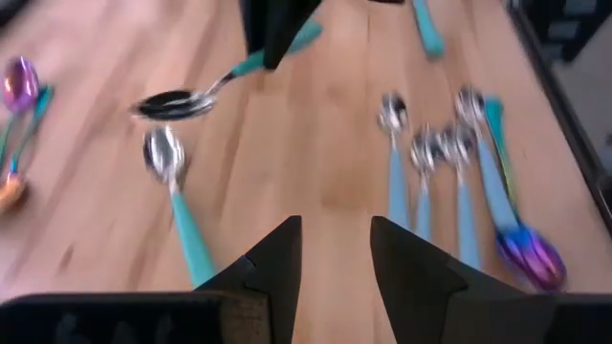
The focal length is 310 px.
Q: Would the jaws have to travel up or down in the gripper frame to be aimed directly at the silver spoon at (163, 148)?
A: down
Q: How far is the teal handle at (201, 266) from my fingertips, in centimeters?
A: 17.5 cm
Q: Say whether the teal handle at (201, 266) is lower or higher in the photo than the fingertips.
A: lower
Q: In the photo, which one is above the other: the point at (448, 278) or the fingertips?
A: the fingertips
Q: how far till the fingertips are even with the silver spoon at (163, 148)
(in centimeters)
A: 19.9 cm
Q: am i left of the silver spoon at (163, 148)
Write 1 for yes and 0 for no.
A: 0
